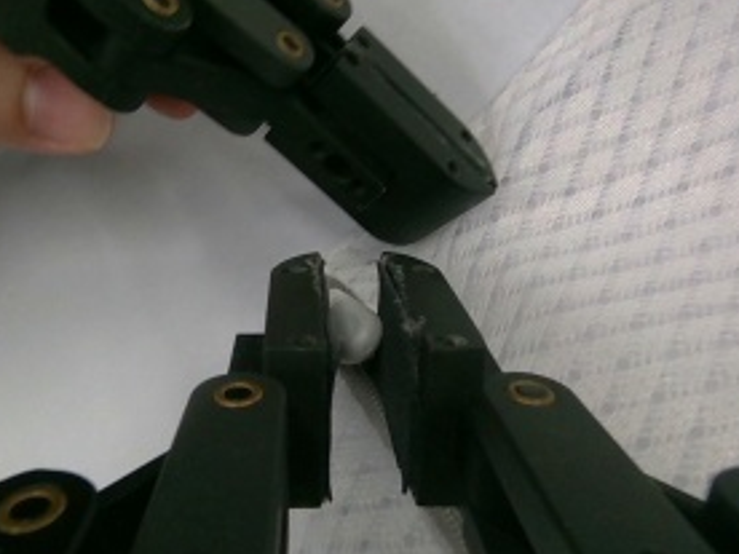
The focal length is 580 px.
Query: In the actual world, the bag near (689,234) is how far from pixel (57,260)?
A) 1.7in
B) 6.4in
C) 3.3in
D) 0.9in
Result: B
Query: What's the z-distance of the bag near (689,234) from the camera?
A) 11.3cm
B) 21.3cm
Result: A
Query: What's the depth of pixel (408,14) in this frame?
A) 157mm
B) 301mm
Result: A
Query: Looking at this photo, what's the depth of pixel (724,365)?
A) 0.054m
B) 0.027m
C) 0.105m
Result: C
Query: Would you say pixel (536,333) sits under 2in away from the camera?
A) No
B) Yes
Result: A
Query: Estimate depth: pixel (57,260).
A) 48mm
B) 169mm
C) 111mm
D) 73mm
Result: B
